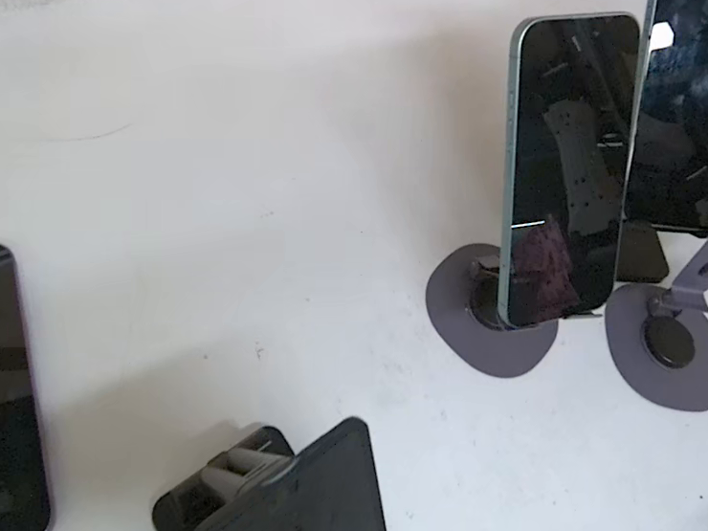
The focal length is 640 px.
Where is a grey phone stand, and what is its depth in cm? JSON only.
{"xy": [494, 348], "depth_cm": 38.7}
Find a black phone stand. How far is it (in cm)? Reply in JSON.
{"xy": [271, 527], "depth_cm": 20.9}
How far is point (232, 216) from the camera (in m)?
0.395
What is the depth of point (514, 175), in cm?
30.5
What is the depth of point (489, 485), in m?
0.343
